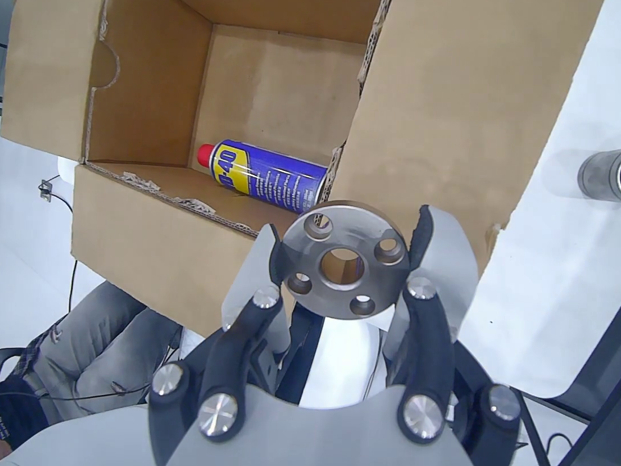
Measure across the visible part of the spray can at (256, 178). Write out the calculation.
Real size ≈ 5.9 cm
Edge pixels: (251, 196), (265, 149)
Size in pixels = √((265 − 251)² + (196 − 149)²) = 49 px
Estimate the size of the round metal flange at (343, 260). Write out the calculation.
Real size ≈ 5.1 cm
Edge pixels: (285, 263), (407, 257)
Size in pixels = √((407 − 285)² + (263 − 257)²) = 122 px
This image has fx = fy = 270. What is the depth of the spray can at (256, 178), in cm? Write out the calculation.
Depth = focal length × real size ÷ size in pixels = 270 × 5.9 ÷ 49 = 32.5 cm
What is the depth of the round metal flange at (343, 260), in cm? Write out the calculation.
Depth = focal length × real size ÷ size in pixels = 270 × 5.1 ÷ 122 = 11.3 cm
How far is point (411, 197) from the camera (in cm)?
18.8
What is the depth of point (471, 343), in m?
0.345
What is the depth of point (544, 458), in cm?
55.6
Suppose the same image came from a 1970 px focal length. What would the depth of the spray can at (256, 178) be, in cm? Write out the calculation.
Depth = focal length × real size ÷ size in pixels = 1970 × 5.9 ÷ 49 = 237.2 cm
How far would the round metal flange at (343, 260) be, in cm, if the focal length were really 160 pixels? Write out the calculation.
Depth = focal length × real size ÷ size in pixels = 160 × 5.1 ÷ 122 = 6.7 cm
